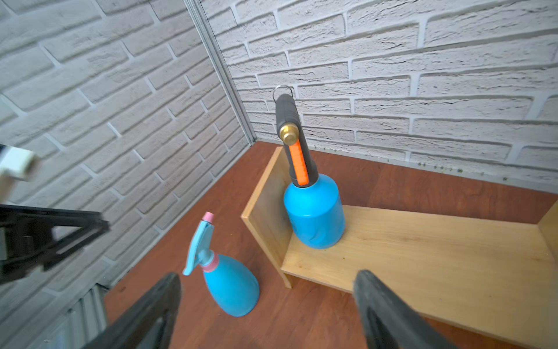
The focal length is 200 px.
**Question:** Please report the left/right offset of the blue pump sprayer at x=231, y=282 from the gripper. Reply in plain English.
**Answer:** 71 millimetres to the left or so.

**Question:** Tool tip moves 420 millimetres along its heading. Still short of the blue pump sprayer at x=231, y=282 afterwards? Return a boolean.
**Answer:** false

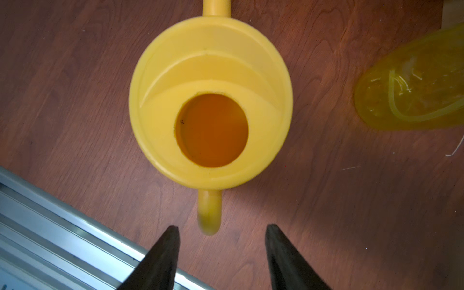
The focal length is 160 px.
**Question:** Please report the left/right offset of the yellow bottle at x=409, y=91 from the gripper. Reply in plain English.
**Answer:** 187 millimetres to the right or so.

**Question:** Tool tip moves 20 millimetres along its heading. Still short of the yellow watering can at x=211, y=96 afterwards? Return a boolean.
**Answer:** true

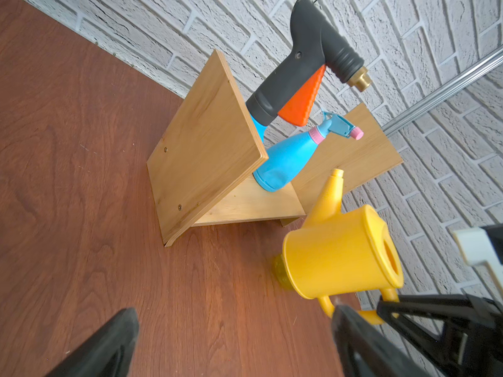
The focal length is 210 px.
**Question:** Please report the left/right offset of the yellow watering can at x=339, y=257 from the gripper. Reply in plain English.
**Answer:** 119 millimetres to the right or so.

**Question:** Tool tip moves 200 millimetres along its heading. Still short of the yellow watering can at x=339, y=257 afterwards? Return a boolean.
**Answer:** false

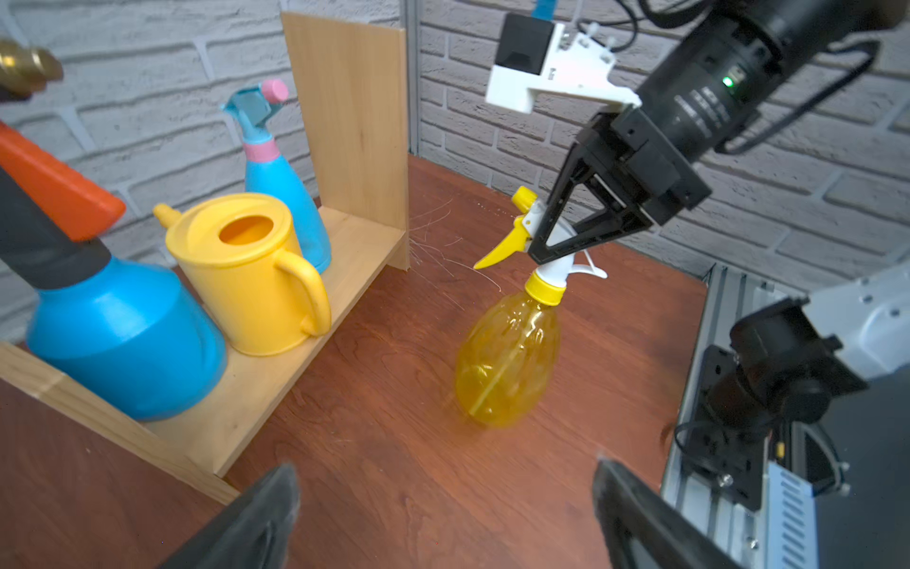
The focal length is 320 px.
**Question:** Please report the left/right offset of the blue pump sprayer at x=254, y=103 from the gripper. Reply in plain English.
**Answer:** 167 millimetres to the left or so.

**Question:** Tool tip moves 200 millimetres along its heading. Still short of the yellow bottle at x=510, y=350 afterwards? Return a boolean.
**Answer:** false

